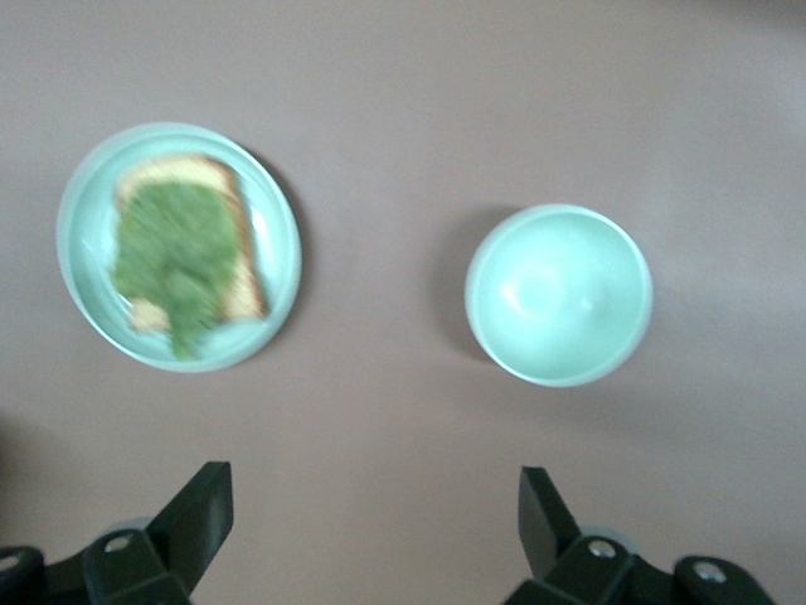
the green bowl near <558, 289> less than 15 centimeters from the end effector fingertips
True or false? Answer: false
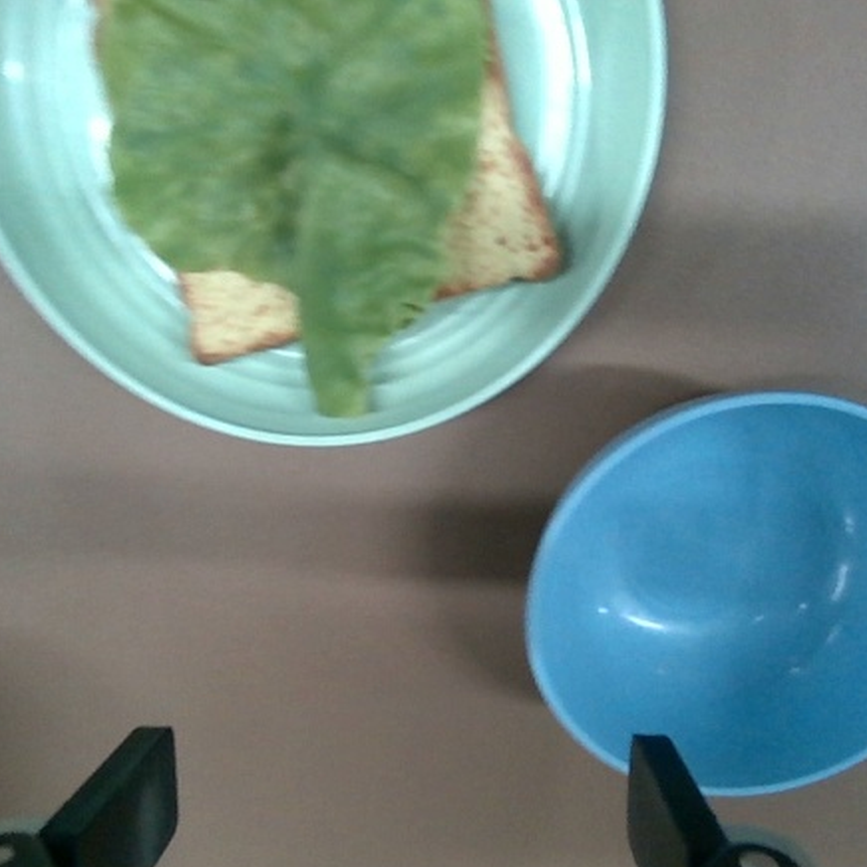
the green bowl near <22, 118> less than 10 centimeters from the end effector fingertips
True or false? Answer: false
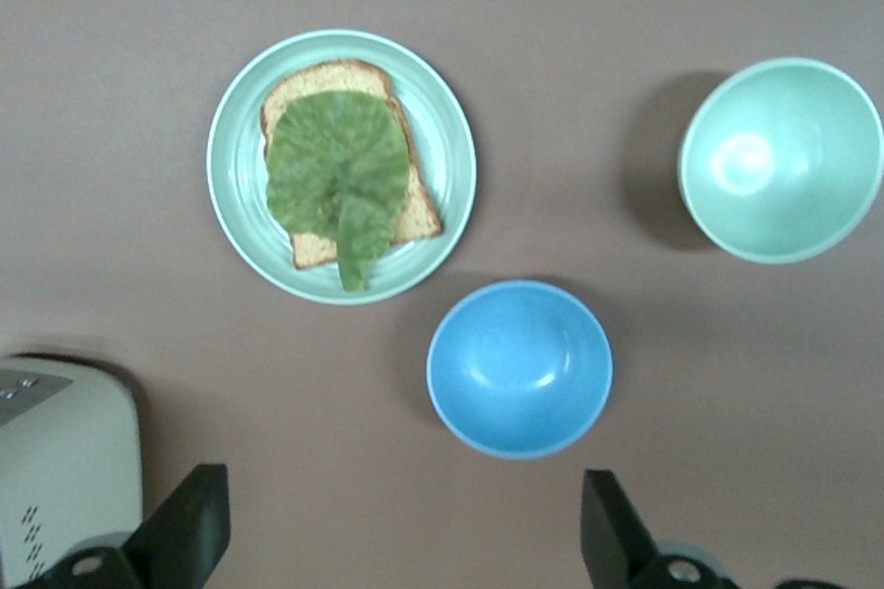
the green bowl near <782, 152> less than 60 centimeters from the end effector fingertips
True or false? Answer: true
